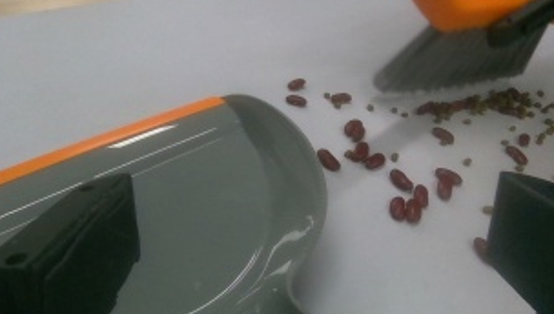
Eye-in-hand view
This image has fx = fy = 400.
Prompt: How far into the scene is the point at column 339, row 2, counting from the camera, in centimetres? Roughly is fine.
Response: Close to 43 cm.

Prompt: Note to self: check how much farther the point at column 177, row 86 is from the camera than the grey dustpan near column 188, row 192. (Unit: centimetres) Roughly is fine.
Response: 7 cm, approximately.

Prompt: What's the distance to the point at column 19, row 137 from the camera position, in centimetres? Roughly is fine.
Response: That's 23 cm.

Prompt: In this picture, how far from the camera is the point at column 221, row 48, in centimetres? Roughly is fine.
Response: Its depth is about 33 cm.

